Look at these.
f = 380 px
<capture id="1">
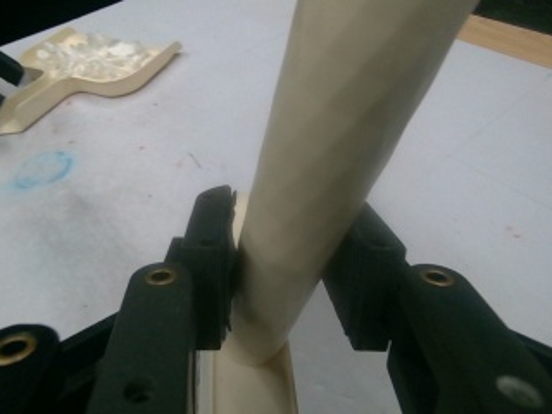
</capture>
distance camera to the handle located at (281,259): 82 mm
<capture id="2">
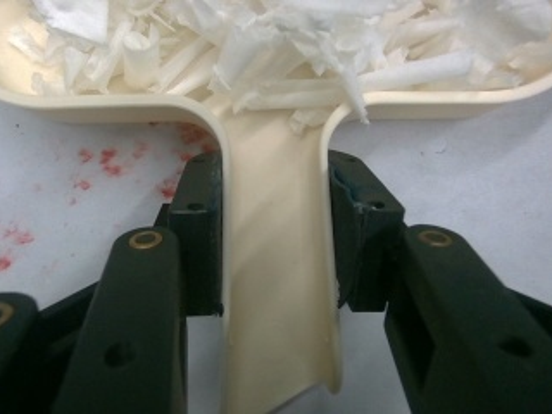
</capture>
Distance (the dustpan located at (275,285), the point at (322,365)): 22 mm
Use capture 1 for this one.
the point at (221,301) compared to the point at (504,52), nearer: the point at (221,301)
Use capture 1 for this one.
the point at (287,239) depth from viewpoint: 78 mm
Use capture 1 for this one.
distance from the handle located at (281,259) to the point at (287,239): 6 mm
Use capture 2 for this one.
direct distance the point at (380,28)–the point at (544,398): 86 mm
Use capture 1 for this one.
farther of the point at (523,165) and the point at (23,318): the point at (523,165)
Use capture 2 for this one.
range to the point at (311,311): 95 mm
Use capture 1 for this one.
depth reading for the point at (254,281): 89 mm
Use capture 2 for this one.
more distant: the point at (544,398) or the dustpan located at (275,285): the dustpan located at (275,285)
